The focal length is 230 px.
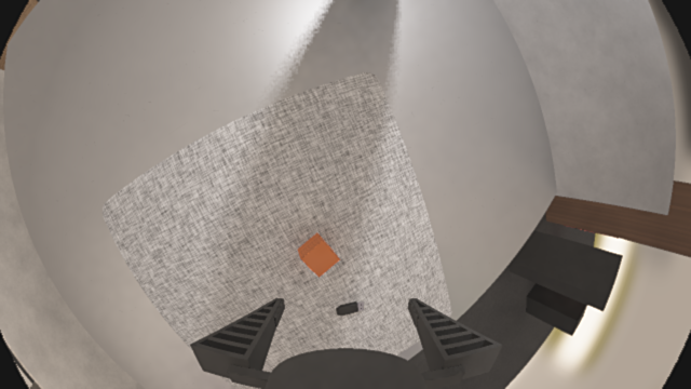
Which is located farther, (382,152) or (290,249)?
(382,152)

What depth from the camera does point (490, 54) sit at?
1.037 ft

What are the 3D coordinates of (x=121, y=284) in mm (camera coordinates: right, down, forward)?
(-289, 116, 180)

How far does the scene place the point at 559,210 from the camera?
1363 millimetres

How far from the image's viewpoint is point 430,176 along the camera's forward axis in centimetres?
29.4

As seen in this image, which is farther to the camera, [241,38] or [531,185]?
[531,185]

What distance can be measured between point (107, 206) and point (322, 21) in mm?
344

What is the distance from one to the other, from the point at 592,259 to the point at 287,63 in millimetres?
1887

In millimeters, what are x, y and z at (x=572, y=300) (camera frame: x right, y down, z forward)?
(2072, 970, 1202)

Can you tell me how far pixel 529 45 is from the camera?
0.320 meters

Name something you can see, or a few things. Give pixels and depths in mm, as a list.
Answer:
- cube (317, 255): 226 mm
- plug (350, 308): 271 mm

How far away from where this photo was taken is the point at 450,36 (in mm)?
284

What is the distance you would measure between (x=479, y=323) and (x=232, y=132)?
6.456 feet

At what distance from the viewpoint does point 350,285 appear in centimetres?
27.6

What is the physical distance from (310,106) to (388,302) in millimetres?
273

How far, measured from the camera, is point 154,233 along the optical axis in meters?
0.195

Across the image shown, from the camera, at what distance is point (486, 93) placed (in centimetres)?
31.7

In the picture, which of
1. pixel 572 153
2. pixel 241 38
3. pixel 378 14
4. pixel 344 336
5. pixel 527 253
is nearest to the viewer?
pixel 241 38
